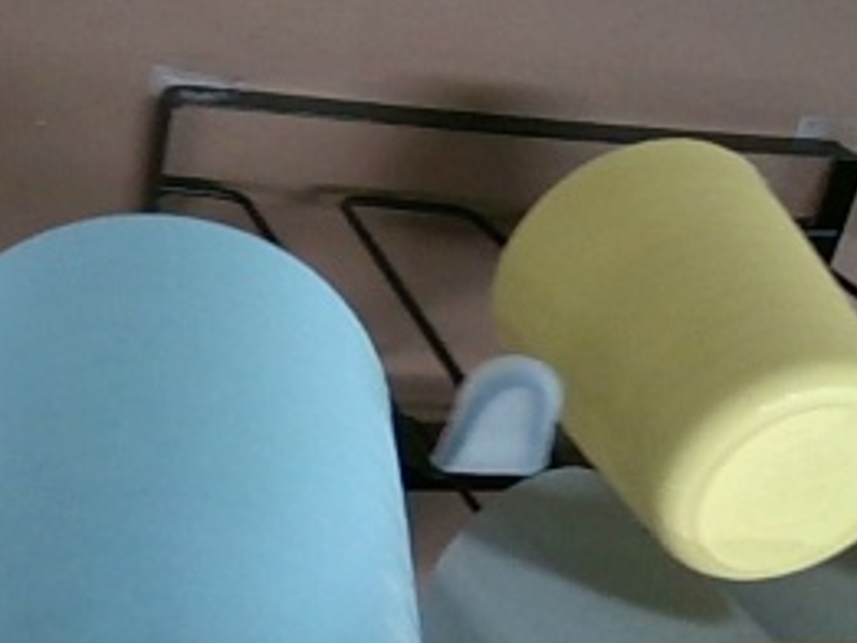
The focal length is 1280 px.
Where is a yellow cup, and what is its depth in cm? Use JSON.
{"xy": [740, 408], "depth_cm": 24.4}
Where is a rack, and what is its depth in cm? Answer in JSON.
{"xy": [300, 168], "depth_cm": 37.7}
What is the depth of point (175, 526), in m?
0.134
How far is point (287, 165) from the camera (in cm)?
37.6
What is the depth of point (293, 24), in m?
0.356
